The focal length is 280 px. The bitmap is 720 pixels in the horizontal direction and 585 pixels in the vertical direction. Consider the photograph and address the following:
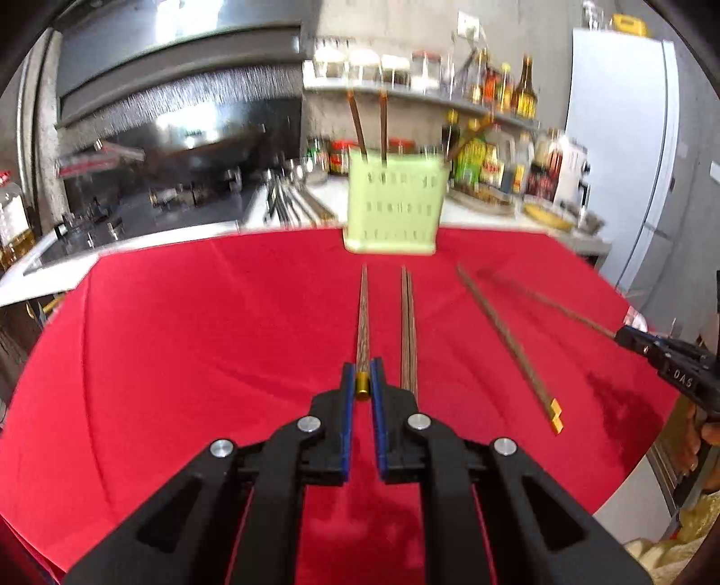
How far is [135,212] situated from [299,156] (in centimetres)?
50.6

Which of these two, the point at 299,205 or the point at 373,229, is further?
the point at 299,205

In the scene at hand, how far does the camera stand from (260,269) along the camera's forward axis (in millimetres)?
340

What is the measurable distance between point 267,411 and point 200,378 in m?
0.07

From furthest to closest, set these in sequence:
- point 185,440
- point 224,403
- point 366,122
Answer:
point 366,122 → point 224,403 → point 185,440

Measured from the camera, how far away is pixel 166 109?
52.6cm

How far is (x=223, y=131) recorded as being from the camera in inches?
24.39

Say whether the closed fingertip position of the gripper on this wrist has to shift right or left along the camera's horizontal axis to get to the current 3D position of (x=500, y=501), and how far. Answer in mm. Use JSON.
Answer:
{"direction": "right", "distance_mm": 36}

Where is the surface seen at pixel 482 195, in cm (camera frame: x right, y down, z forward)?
(33.0, -29.2, 65.6)

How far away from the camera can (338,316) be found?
281mm

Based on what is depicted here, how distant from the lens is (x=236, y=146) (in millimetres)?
468

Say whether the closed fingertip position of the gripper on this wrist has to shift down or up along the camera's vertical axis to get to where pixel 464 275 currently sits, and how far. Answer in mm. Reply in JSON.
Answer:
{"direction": "up", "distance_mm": 73}

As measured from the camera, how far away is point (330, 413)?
87mm

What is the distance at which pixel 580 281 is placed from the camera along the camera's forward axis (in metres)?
0.40

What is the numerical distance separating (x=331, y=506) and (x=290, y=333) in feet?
0.53

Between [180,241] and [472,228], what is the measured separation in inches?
21.60

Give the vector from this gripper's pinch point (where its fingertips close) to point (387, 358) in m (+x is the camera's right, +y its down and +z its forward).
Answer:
(0.025, 0.014, 0.112)

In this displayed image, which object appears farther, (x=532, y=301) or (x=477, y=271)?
(x=477, y=271)

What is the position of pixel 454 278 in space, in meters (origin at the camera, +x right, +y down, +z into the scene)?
(0.128, -0.034, 0.358)

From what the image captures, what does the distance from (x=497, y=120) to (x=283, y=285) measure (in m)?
0.94

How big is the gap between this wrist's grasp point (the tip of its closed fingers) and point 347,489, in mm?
87

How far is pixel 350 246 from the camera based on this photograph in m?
0.40

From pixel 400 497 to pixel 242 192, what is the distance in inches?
26.36

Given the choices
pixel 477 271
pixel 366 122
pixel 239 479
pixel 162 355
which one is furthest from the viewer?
pixel 366 122

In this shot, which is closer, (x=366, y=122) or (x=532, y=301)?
(x=532, y=301)

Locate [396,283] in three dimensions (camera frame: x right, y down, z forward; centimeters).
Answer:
(4.5, -2.4, 33.6)

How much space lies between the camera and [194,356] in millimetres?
222
